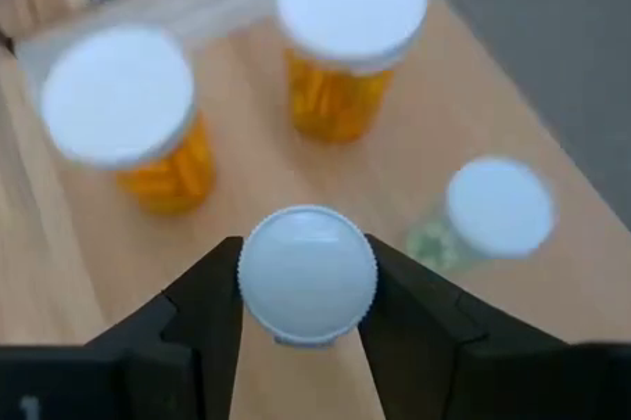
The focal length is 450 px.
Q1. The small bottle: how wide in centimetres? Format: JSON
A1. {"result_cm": 2.6}

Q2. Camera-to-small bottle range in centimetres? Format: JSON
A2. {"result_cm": 8.5}

